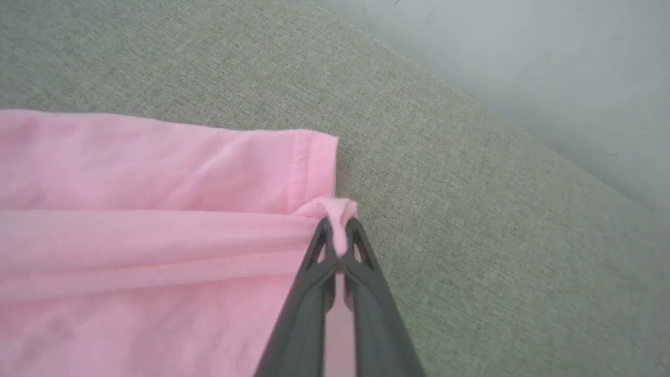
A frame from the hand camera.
In terms of distance from the camera, does the point at (180, 222) exceed the point at (578, 234)?
=> No
Order the point at (178, 272) and the point at (315, 103) by distance to the camera: which is closest?
=> point at (178, 272)
For this image, determine the depth of the point at (252, 307). Give it in cm. Number only.
=> 11.8
